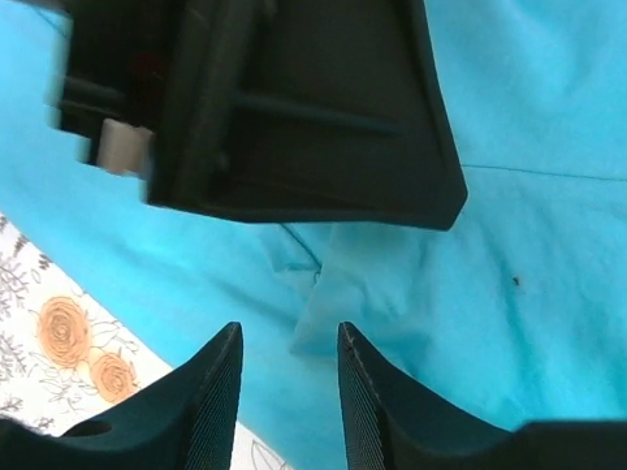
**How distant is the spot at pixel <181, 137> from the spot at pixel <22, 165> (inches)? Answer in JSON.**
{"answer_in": 9.1}

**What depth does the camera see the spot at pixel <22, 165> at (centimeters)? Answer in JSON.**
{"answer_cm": 27.4}

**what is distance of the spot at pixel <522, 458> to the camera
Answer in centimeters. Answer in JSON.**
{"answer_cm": 3.5}

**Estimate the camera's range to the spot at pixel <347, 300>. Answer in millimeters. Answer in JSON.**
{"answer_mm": 194}

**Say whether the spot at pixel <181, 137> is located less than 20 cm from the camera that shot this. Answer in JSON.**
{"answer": true}

